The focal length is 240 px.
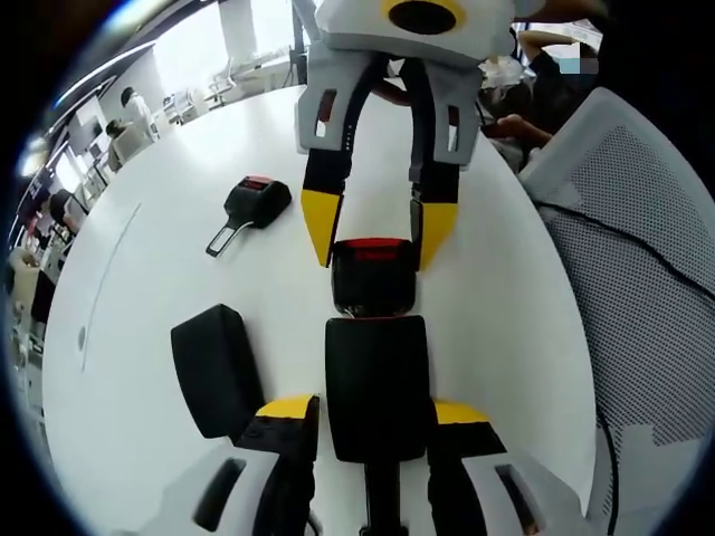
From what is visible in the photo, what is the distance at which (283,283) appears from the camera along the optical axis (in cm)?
16.1

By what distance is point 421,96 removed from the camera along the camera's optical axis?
98 mm

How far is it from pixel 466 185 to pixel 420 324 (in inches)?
6.65

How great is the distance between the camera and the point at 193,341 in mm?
111

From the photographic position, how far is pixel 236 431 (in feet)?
0.321

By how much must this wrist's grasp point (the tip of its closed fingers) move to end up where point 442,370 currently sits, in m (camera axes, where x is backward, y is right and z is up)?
(-0.017, 0.041, 0.008)

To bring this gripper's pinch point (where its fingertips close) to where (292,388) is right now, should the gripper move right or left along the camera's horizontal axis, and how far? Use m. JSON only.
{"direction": "left", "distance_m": 0.050}

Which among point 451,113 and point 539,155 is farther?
point 539,155

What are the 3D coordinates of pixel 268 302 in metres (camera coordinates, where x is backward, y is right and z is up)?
(-0.155, -0.070, -0.011)

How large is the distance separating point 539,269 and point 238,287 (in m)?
0.245

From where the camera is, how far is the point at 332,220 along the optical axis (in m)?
0.128

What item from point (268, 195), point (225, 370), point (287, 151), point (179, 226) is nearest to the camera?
point (225, 370)

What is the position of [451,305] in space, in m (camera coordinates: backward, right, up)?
(-0.152, 0.056, -0.013)

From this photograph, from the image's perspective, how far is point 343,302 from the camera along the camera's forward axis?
0.137 m

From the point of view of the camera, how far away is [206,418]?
9.6 cm

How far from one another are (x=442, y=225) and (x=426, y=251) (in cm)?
2.0

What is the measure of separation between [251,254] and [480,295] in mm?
178

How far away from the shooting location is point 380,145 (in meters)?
0.242

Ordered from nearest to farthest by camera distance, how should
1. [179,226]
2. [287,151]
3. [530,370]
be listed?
[530,370] < [179,226] < [287,151]

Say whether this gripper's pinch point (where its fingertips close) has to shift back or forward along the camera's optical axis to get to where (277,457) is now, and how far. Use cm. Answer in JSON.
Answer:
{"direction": "back", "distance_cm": 6.1}

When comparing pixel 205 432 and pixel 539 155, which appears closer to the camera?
pixel 205 432

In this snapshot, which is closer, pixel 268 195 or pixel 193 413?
pixel 193 413

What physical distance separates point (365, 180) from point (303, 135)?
0.113 m

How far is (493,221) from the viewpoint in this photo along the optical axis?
18.6cm

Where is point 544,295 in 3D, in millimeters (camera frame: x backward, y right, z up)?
(-153, 142, -7)

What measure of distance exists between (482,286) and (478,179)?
0.133 meters

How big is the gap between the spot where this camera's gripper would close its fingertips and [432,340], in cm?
5.1
